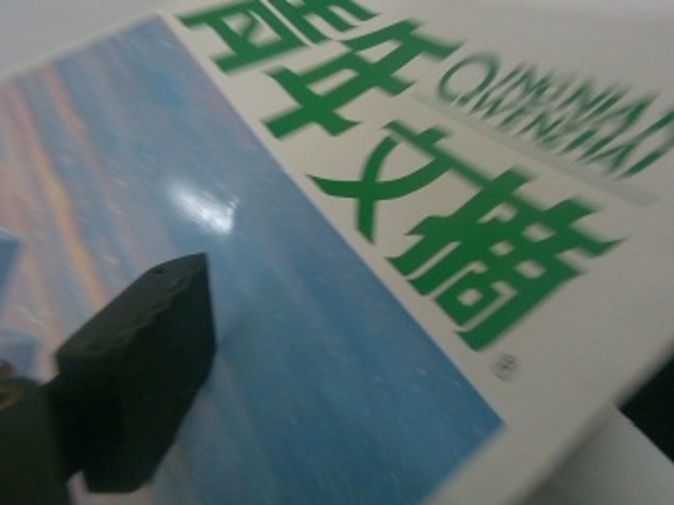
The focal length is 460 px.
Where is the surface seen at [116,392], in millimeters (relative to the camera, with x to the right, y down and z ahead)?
(-31, 20, 66)

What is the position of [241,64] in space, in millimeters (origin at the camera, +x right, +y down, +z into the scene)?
(-35, -70, 171)

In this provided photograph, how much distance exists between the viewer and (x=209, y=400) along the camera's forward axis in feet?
0.301

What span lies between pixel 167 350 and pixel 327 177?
0.069 m

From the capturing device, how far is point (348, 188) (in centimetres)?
12.6

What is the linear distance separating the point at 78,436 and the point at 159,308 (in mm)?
21

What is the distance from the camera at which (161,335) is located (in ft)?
0.249

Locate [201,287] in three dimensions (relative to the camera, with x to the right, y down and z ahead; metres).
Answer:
(-0.026, 0.007, 0.088)

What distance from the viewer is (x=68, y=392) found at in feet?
0.220

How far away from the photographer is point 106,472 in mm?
70

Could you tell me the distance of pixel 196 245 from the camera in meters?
0.120

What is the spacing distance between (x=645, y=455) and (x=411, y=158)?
0.095 m

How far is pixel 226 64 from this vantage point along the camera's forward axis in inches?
6.76

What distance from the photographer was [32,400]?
63mm

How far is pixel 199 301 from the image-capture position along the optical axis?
0.088 m
